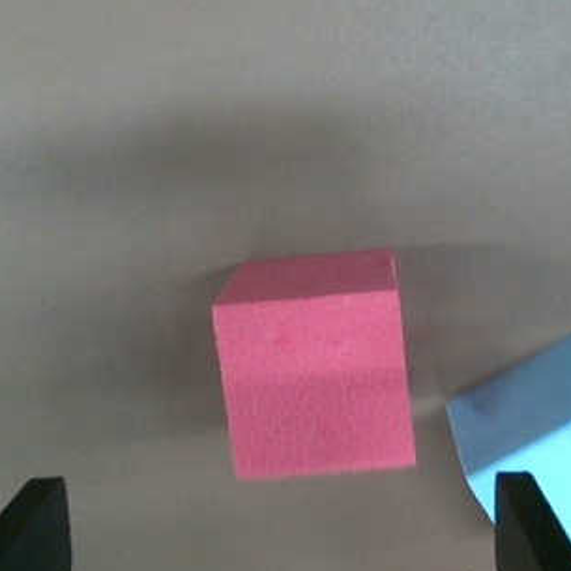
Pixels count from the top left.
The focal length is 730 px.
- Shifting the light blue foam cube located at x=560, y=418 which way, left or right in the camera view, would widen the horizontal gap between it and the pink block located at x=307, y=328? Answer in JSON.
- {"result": "right"}
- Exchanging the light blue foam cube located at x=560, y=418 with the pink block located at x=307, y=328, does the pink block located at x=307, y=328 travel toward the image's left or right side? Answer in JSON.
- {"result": "right"}
